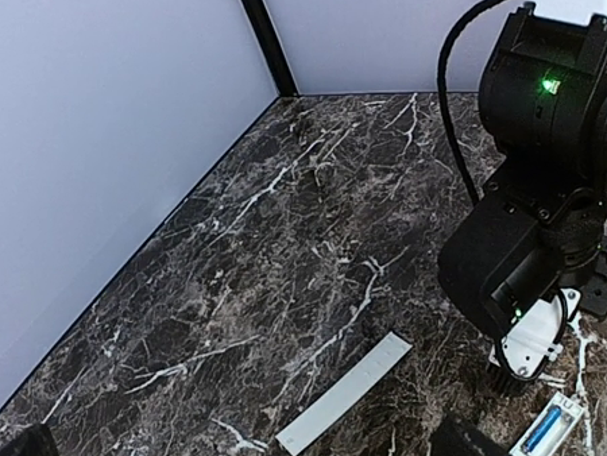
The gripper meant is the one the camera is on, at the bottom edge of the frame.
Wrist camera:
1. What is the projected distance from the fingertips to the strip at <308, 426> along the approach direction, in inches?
8 inches
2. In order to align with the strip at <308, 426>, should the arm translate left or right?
right
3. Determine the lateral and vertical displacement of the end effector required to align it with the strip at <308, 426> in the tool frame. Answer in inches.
2 inches to the right, then 10 inches down
